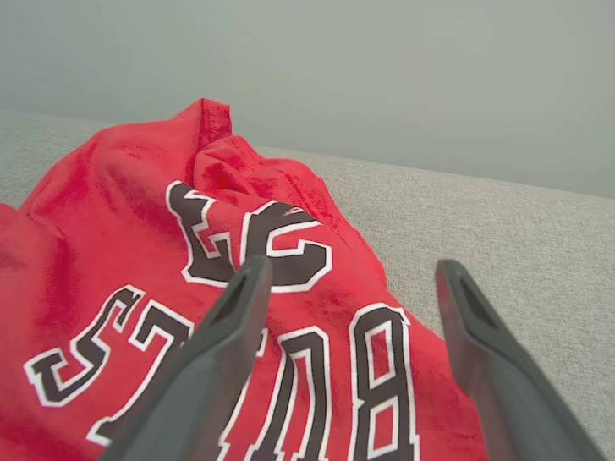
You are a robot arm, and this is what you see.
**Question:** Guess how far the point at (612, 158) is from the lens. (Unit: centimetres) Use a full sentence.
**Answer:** The camera is separated from the point at (612, 158) by 49.5 cm.

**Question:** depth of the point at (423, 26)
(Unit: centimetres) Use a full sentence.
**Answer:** From where the picture was taken, the point at (423, 26) is about 46.2 cm away.

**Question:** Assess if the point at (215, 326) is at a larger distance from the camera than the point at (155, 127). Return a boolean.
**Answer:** False

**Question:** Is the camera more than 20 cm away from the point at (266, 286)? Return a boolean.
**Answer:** False

